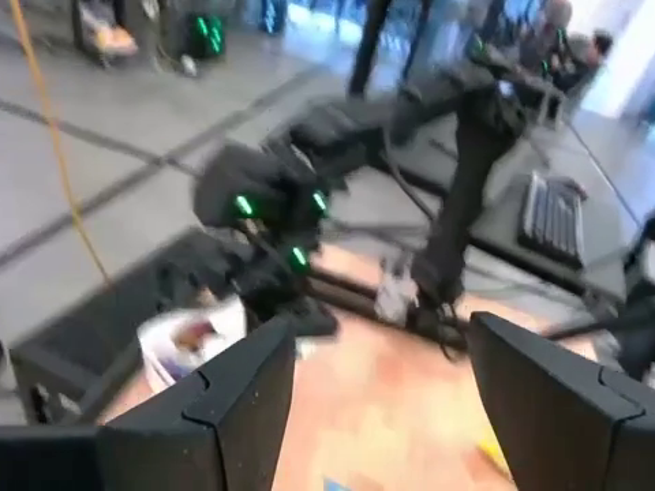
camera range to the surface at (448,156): 114 cm
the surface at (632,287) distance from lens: 141 cm
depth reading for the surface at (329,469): 53 cm
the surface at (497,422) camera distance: 9 cm
